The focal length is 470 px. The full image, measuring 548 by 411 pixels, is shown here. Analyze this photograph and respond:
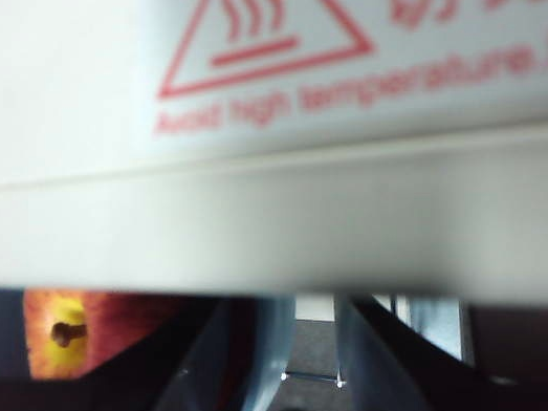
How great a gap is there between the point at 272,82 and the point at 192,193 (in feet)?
0.063

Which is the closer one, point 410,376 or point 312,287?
point 312,287

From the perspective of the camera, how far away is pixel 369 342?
0.100 meters

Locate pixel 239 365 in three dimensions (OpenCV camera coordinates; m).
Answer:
(-0.009, 0.042, 0.125)

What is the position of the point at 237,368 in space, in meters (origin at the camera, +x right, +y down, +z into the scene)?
(-0.010, 0.043, 0.125)

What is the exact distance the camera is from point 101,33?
68 millimetres

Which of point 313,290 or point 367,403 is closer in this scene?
point 313,290

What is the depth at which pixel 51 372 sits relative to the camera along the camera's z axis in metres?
0.153

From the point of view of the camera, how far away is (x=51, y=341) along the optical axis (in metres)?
0.155

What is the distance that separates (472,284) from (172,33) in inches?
1.93

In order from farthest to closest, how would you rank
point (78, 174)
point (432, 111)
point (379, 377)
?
1. point (379, 377)
2. point (78, 174)
3. point (432, 111)

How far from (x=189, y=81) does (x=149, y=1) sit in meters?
0.012

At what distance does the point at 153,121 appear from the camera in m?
0.067

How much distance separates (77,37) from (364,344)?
0.081 meters

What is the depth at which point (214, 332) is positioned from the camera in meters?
0.107

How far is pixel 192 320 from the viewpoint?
0.336ft

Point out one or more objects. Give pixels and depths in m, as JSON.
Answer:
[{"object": "bowl wall", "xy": [264, 359], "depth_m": 0.125}, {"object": "apple", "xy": [71, 331], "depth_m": 0.153}]

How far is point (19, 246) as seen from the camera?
0.271ft
